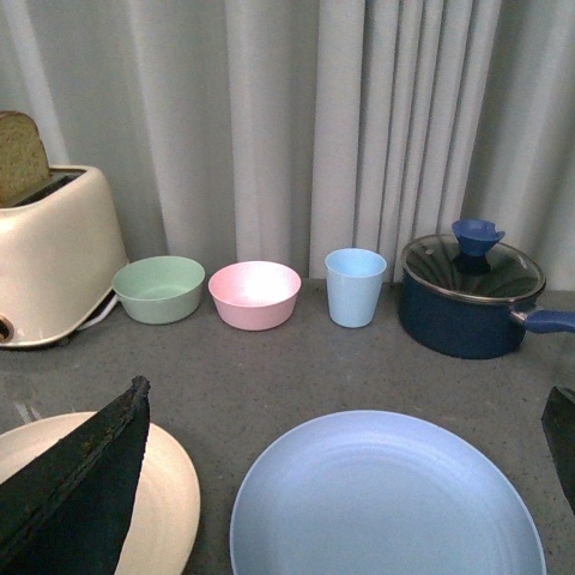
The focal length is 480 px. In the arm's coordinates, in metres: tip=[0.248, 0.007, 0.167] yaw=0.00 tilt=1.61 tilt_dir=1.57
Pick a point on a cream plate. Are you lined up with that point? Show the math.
Cream plate: at (165, 494)
Spot straight below the gripper: below the picture
Offset right in the picture ≈ -0.120 m
Offset up in the picture ≈ 0.178 m
Picture right, in the arm's axes = (cos(yaw), sin(yaw)) = (cos(0.00), sin(0.00)) = (1.000, 0.000)
Picture up, in the arm's axes = (-sin(yaw), cos(yaw)) = (0.000, 1.000)
Move = offset right × picture right + offset up × picture up = -0.120 × (1.000, 0.000) + 0.178 × (0.000, 1.000) = (-0.120, 0.178) m
Goal = tip + move = (0.248, 0.007) + (-0.120, 0.178) = (0.128, 0.185) m
Distance to move = √((-0.120)² + 0.178²) = 0.215 m
Lined up (within 0.02 m)? 0.215 ≥ 0.02, so no
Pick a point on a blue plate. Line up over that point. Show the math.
Blue plate: at (387, 501)
Spot straight below the gripper: below the picture
Offset right in the picture ≈ 0.056 m
Offset up in the picture ≈ 0.184 m
Picture right, in the arm's axes = (cos(yaw), sin(yaw)) = (cos(0.00), sin(0.00)) = (1.000, 0.000)
Picture up, in the arm's axes = (-sin(yaw), cos(yaw)) = (0.000, 1.000)
Move = offset right × picture right + offset up × picture up = 0.056 × (1.000, 0.000) + 0.184 × (0.000, 1.000) = (0.056, 0.184) m
Goal = tip + move = (0.248, 0.007) + (0.056, 0.184) = (0.304, 0.191) m
Distance to move = √(0.056² + 0.184²) = 0.192 m
Lined up already (within 0.02 m)? 0.192 ≥ 0.02, so no
